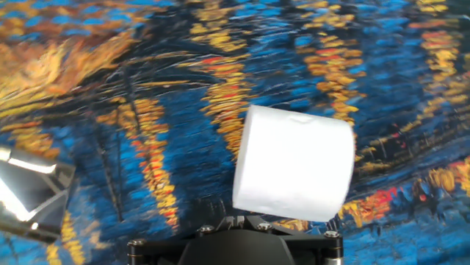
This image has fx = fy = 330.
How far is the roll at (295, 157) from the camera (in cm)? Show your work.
Physical size ≈ 11.2 cm
Opposite edges: (286, 216), (303, 114)
Size in the image = √((303 − 286)² + (216 − 114)²) = 103 px
Distance = focal length × physical size ÷ size in the image = 330 × 11.2 ÷ 103 = 35.9 cm
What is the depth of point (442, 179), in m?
0.443
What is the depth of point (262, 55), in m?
0.421
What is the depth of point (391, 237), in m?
0.446
